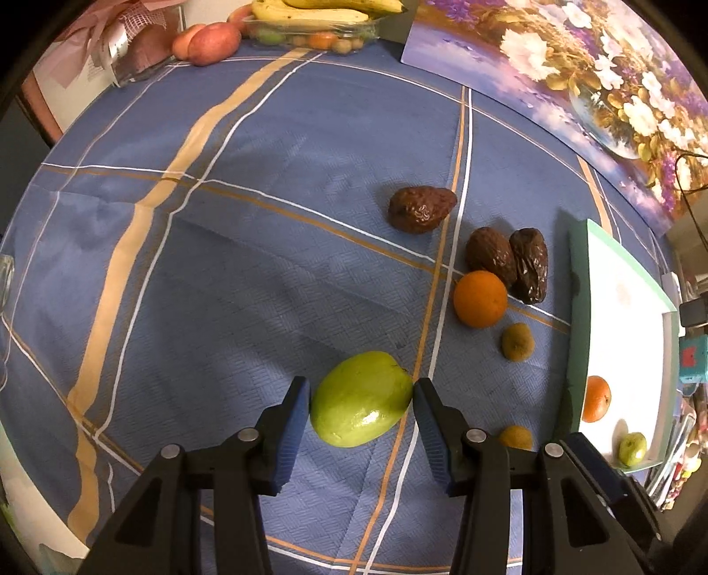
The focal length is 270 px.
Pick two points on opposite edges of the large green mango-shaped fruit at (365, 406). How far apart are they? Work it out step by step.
Actual span ≈ 3.7 cm
Edge pixels: (331, 370), (387, 430)
Span in the image = sqrt((387 - 331)^2 + (430 - 370)^2) = 82 px
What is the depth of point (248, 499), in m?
0.05
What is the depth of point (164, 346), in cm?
13.9
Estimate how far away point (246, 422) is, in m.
0.14
